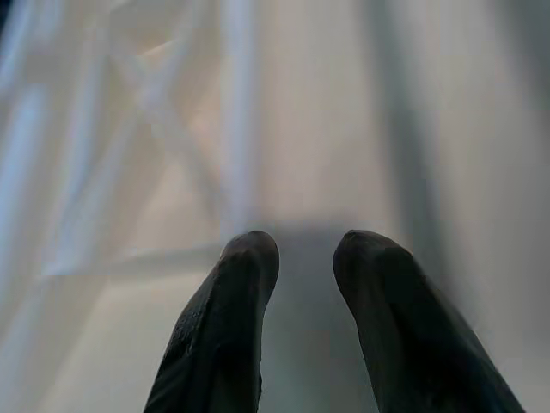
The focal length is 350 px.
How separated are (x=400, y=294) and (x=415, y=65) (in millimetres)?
90

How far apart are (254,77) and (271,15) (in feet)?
0.101

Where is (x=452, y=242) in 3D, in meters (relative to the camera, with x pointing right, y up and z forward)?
(0.051, -0.010, 0.103)

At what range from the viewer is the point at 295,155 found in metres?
0.128

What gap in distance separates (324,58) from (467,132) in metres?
0.061

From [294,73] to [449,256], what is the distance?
0.089 m

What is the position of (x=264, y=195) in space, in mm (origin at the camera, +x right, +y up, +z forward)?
(-5, 4, 126)

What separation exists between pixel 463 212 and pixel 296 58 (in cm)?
8.7

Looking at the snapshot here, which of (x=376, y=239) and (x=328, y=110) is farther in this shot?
(x=328, y=110)

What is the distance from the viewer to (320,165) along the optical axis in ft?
0.409

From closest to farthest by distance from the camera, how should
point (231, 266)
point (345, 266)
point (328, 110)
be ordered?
point (231, 266)
point (345, 266)
point (328, 110)

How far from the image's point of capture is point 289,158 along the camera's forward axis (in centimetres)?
12.8

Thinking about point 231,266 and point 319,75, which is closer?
point 231,266

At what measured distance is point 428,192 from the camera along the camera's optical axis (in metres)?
0.111

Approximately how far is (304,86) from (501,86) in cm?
6.7

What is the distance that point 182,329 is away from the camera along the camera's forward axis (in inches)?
2.58

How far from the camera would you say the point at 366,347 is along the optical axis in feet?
0.274

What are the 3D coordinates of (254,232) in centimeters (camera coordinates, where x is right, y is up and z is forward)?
(-0.7, -0.8, 10.6)

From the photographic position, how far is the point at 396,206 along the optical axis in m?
0.113

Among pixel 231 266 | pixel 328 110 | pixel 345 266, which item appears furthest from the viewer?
pixel 328 110

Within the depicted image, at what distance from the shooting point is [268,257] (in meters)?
0.096

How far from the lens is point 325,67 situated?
135 mm

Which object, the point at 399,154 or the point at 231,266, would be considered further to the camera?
the point at 399,154
